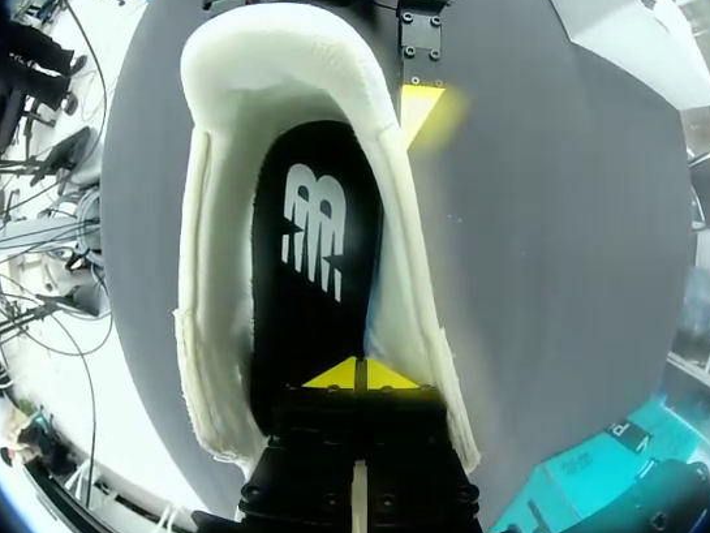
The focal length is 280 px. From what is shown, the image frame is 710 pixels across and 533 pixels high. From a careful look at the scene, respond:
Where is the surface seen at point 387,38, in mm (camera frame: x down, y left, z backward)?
(-148, -20, -132)

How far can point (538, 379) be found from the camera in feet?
0.585

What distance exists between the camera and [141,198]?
0.152 metres

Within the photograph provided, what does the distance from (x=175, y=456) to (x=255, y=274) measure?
276 mm

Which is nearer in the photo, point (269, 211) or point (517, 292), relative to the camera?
point (269, 211)

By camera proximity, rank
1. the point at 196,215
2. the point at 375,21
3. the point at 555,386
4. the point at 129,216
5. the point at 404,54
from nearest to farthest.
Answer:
the point at 196,215, the point at 404,54, the point at 375,21, the point at 129,216, the point at 555,386

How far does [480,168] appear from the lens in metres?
0.149

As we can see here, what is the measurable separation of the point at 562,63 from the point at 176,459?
540mm

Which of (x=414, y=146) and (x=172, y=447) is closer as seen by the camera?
(x=414, y=146)

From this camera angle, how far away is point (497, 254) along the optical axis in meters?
0.159

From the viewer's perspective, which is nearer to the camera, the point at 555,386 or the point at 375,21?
the point at 375,21

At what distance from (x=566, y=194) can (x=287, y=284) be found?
0.194 meters

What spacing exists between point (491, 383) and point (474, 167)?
0.511 feet

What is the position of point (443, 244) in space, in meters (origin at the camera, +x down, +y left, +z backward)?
(-0.013, -0.053, -0.158)

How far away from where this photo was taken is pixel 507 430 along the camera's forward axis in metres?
0.189

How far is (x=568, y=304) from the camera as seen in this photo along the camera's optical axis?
0.166 m

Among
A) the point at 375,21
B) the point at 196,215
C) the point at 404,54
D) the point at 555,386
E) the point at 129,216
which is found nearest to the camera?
the point at 196,215

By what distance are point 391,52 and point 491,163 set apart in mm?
96

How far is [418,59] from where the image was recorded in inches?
3.90

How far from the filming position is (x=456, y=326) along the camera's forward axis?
0.550 feet

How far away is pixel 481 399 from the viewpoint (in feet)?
0.590

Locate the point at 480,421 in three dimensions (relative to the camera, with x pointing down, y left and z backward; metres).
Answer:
(0.129, -0.102, -0.185)
